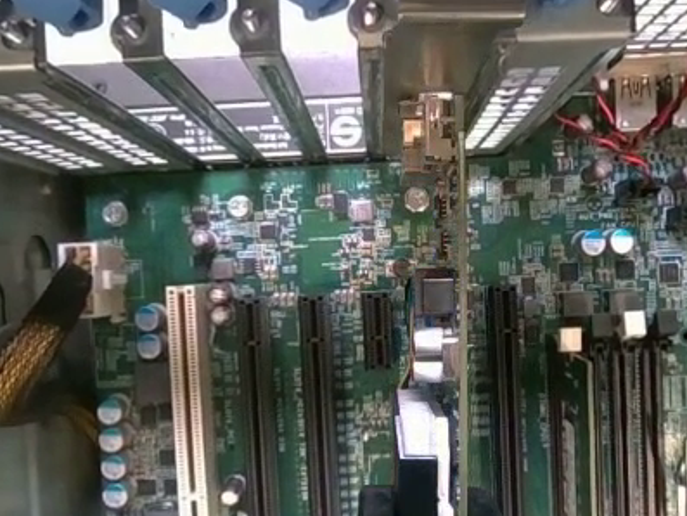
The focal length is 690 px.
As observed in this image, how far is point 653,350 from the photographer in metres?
0.21

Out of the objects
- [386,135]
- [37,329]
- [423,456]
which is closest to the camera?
[423,456]

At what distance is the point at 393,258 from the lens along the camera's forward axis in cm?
22.5

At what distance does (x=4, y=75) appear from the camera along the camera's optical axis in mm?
123

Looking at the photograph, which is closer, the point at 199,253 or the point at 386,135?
the point at 386,135

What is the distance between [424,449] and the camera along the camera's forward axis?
5.35 inches

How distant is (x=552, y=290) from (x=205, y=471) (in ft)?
0.41

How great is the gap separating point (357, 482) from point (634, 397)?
9.6 cm

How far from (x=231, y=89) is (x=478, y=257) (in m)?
0.11

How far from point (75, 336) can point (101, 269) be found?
0.03 metres

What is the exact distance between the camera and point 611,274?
0.22 meters

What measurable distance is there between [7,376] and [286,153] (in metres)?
0.10

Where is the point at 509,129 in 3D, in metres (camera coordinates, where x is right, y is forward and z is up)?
(0.045, 0.185, 0.035)

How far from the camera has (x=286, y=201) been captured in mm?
228

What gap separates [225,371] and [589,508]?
129 mm

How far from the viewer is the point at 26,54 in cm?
12.0

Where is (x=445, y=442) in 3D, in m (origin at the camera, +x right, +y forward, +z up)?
(0.021, 0.136, -0.037)

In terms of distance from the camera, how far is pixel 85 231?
0.23 m

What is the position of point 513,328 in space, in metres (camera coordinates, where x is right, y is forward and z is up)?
(0.054, 0.215, -0.022)

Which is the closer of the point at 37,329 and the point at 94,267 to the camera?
the point at 37,329

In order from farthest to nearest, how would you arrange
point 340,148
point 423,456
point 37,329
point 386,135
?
point 340,148 → point 386,135 → point 37,329 → point 423,456

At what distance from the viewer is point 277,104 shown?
0.521 ft

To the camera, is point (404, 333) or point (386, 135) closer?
point (386, 135)
